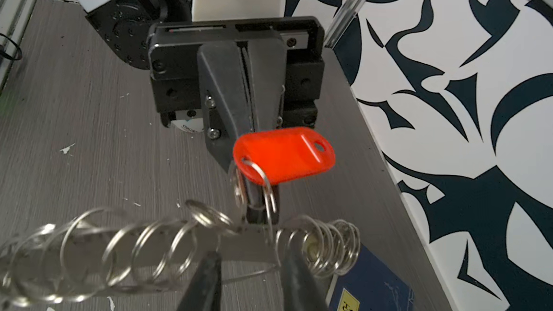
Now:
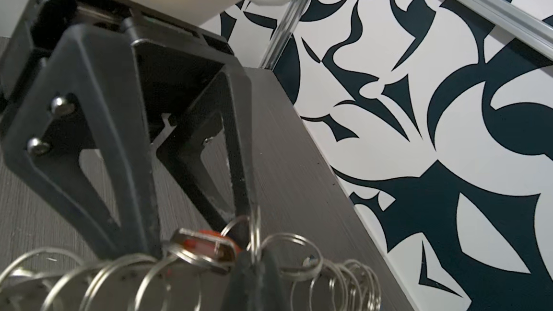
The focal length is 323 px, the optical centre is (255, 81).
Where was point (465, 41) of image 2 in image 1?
[549, 47]
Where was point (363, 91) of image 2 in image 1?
[426, 83]
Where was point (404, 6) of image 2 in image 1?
[483, 0]
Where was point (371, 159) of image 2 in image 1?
[425, 152]
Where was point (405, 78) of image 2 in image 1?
[473, 77]
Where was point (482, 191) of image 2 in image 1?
[541, 206]
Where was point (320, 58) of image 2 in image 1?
[384, 43]
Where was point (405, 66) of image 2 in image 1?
[476, 64]
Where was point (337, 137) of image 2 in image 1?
[392, 125]
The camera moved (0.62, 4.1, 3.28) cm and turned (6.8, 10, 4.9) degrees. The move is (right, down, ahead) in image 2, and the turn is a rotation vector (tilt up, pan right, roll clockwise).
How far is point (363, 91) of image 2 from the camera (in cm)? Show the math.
Same point in image 1: (426, 83)
Lens distortion: small
Corrected for the turn = (426, 83) rotated by (-6.8, -10, -4.9) degrees = (361, 109)
Disparity in y = 109 - 91 = 18 px
Pixels from centre = 109 - 81 = 28 px
Depth = (focal length * move down - pixels from centre * move ahead) / disparity = (323 * 4.1 - 28 * 3.28) / 18 = (1324.3 - 91.84) / 18 = 1232.46 / 18 = 68.5 cm
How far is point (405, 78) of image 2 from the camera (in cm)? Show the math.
Same point in image 1: (473, 77)
Lens distortion: small
Corrected for the turn = (473, 77) rotated by (-6.8, -10, -4.9) degrees = (400, 99)
Disparity in y = 99 - 78 = 21 px
Pixels from centre = 99 - 81 = 18 px
Depth = (focal length * move down - pixels from centre * move ahead) / disparity = (323 * 4.1 - 18 * 3.28) / 21 = (1324.3 - 59.04) / 21 = 1265.26 / 21 = 60.3 cm
